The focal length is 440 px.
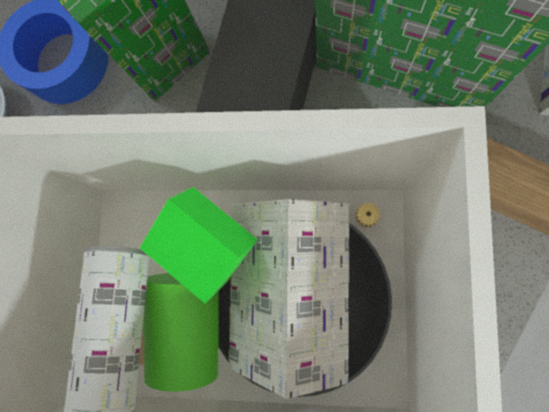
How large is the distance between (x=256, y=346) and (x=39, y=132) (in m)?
0.236

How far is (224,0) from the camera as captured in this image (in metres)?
0.558

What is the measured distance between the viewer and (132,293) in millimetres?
360

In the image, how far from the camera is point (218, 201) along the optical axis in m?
0.516

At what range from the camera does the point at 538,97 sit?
0.499 metres

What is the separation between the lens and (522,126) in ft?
1.626

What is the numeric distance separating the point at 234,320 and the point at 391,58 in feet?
0.984

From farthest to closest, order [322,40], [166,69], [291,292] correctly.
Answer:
[166,69]
[322,40]
[291,292]

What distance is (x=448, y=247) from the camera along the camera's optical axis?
1.042 feet

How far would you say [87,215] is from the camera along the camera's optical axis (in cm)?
49.8

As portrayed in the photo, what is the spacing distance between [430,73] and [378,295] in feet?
0.756

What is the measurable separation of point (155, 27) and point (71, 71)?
13.6cm

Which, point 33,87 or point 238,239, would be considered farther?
point 33,87

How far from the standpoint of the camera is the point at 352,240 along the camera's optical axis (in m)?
0.459

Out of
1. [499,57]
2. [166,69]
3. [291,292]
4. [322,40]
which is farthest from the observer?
[166,69]

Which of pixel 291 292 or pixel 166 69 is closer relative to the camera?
pixel 291 292

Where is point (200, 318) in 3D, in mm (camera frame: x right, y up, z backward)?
(-65, -98, -385)

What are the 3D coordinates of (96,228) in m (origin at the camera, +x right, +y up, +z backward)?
(-0.209, -0.027, -0.517)

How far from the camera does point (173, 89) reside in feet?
1.794

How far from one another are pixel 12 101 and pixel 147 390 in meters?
0.400

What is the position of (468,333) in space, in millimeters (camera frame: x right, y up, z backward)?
(120, -79, -273)

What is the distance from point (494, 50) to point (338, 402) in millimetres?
372

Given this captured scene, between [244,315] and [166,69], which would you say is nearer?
[244,315]
